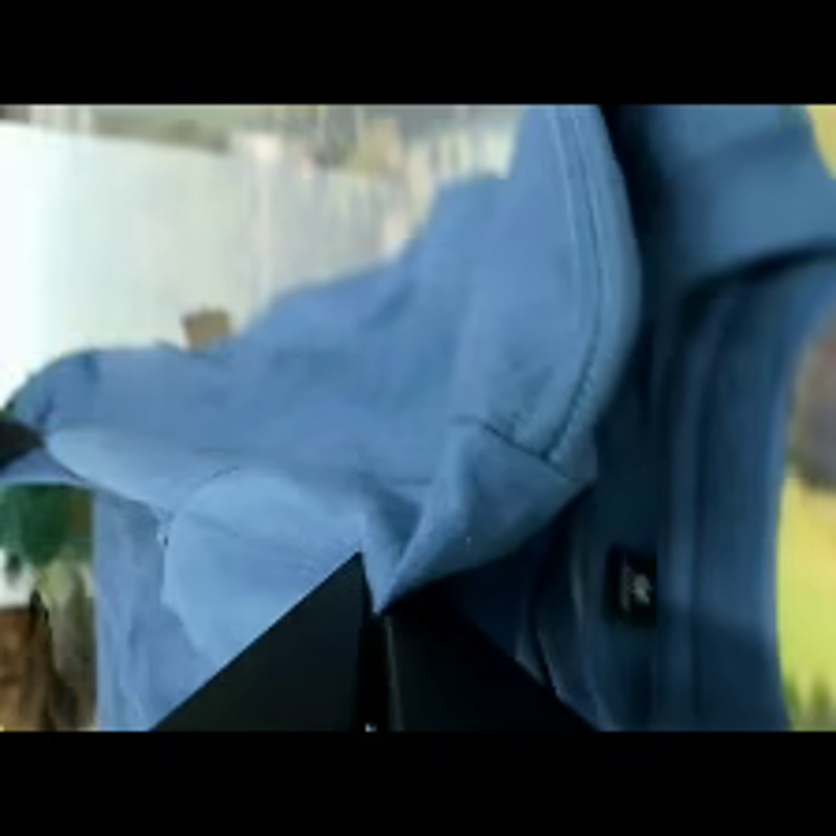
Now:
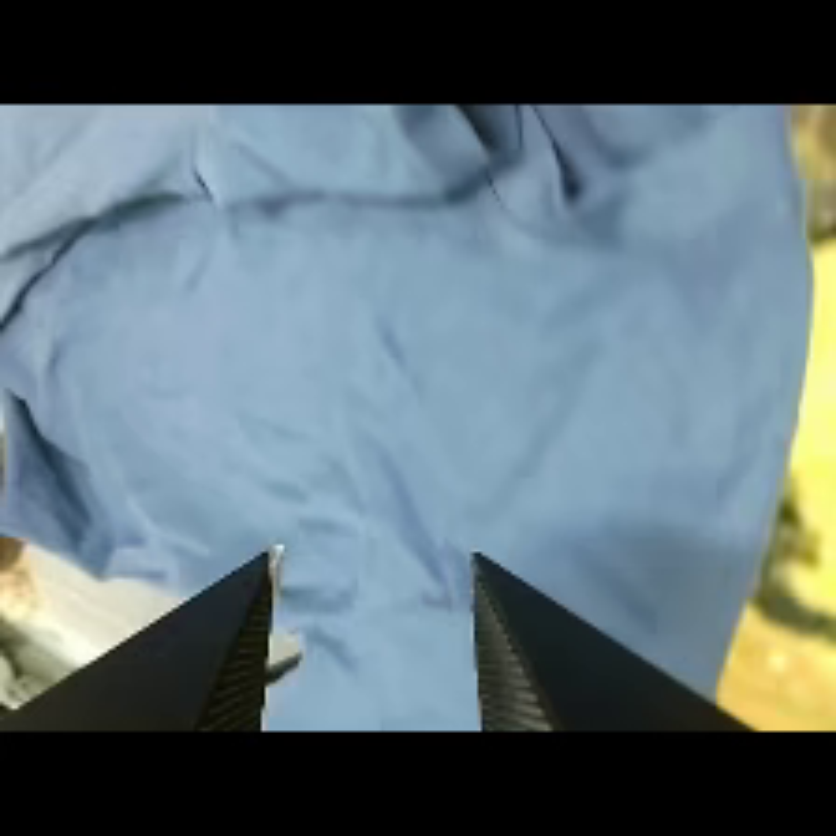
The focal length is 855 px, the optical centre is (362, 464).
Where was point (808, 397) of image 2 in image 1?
out of view
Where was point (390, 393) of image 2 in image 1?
out of view
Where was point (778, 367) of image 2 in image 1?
out of view
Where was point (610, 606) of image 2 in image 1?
out of view
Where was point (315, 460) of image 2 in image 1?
out of view
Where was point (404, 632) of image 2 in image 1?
out of view
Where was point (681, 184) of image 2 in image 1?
out of view
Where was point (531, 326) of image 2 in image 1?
out of view
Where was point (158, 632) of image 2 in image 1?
on the gripper
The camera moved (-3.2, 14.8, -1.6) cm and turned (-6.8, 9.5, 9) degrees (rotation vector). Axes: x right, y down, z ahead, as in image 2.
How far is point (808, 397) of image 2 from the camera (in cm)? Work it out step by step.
In image 1: out of view, so can't triangulate
Depth: about 21.0 cm
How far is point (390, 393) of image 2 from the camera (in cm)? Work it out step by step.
In image 1: out of view, so can't triangulate
Depth: about 31.7 cm
